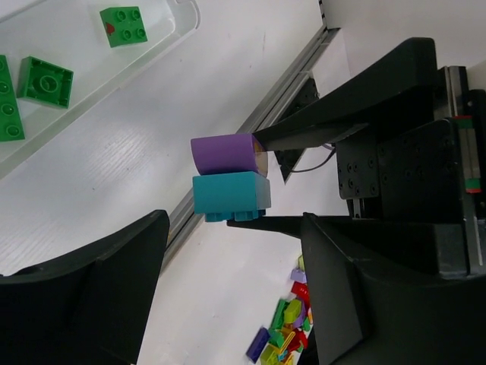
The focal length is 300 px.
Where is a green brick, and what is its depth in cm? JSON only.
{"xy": [122, 22], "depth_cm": 27.7}
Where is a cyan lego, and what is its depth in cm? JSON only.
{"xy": [237, 195], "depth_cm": 14.6}
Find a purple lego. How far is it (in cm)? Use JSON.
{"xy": [226, 153], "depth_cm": 15.0}
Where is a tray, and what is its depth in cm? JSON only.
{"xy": [61, 32], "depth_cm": 25.5}
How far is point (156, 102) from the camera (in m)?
0.345
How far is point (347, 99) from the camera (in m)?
0.142
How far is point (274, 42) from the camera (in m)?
0.513
